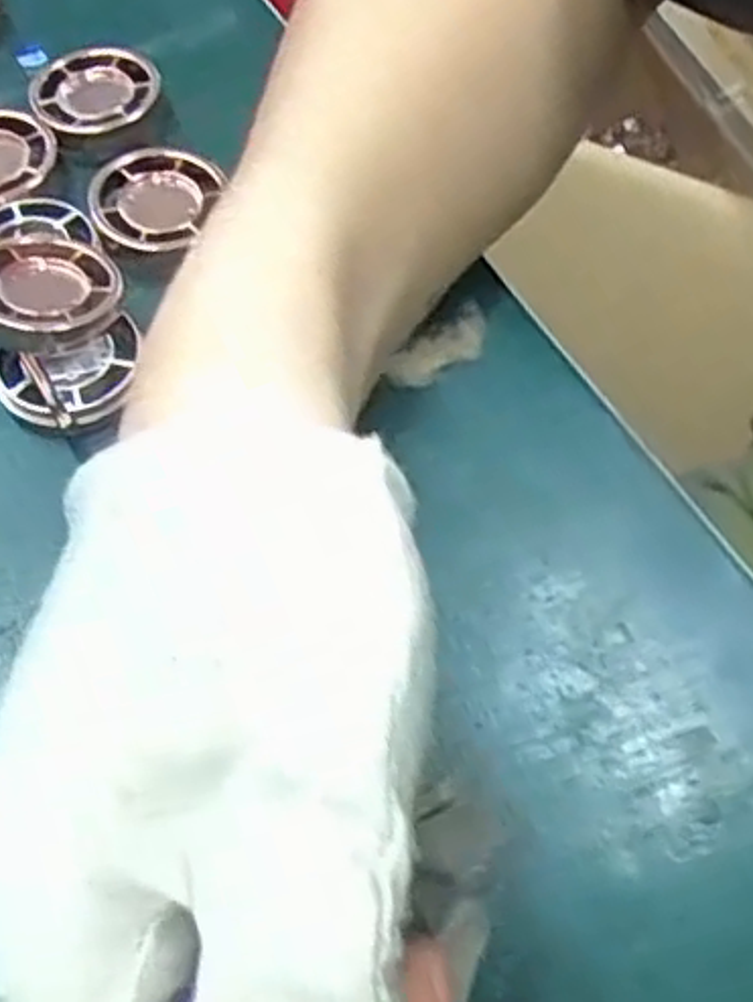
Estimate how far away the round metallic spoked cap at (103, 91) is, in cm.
35.4
